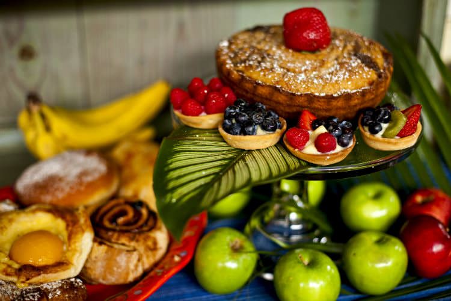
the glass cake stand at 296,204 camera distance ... 770 millimetres
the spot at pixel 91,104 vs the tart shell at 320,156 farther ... the spot at pixel 91,104
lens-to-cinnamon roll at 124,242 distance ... 690 millimetres
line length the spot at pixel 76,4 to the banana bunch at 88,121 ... 163 millimetres
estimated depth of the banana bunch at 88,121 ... 937 millimetres
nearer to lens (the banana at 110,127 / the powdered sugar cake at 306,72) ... the powdered sugar cake
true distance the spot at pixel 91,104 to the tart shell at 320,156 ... 480 millimetres
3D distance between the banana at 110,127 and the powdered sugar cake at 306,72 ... 339 millimetres
